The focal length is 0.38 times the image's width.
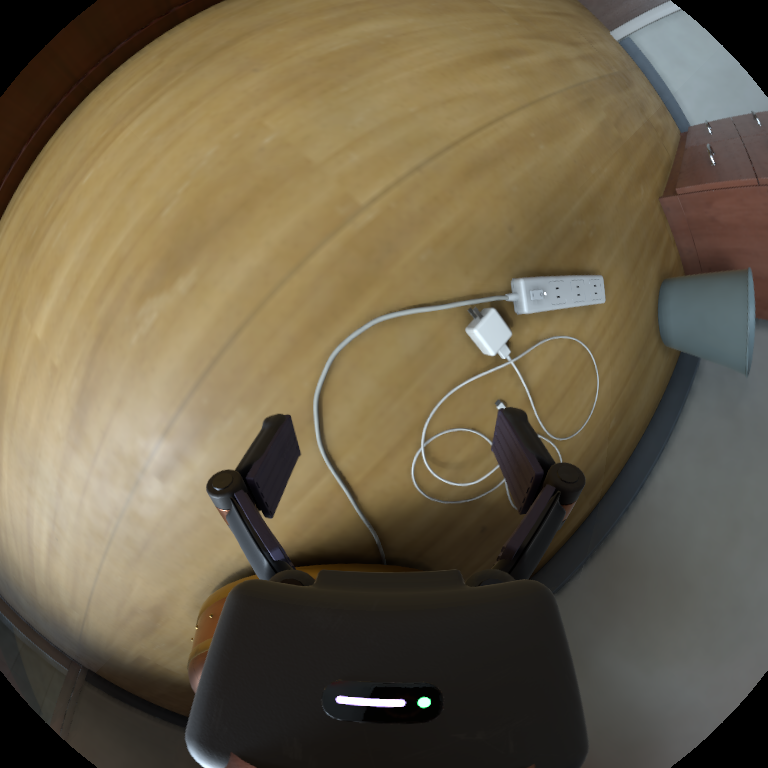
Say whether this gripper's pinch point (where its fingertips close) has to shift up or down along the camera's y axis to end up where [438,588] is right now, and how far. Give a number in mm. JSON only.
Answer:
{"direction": "down", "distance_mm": 19}

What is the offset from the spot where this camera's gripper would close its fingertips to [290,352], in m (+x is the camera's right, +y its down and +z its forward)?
(-0.111, -0.059, 0.179)

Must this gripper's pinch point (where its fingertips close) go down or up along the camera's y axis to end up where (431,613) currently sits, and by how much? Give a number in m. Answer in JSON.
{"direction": "down", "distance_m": 0.018}

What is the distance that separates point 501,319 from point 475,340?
0.044 meters

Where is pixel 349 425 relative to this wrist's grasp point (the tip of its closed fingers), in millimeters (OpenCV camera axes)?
(-47, 28, 214)

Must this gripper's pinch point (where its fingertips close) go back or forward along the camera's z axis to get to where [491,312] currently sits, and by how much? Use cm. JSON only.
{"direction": "forward", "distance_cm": 20.0}

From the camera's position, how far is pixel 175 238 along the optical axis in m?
0.248

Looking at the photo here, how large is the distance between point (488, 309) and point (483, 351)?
2.19 inches

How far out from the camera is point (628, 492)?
49.6 centimetres

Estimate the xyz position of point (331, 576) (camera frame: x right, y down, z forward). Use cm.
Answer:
(-1.1, 4.2, 5.3)

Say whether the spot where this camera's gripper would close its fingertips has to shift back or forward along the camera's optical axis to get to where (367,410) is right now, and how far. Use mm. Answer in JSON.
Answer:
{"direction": "forward", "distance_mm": 216}

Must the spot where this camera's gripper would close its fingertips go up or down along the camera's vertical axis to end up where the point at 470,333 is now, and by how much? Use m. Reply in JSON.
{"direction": "up", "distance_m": 0.086}

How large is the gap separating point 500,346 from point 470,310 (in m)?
0.060

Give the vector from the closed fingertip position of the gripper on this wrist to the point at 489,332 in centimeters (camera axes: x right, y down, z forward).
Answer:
(12.6, -8.7, 20.4)

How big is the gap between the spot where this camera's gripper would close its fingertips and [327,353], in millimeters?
210

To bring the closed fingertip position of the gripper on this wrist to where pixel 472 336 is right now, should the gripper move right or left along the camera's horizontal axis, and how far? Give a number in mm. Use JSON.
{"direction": "right", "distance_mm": 107}

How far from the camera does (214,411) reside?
30.5 centimetres

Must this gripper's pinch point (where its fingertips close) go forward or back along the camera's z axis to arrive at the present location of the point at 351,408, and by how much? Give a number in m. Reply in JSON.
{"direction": "forward", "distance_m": 0.211}

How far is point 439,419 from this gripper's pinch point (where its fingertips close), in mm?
253

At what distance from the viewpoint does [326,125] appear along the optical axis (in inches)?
10.14
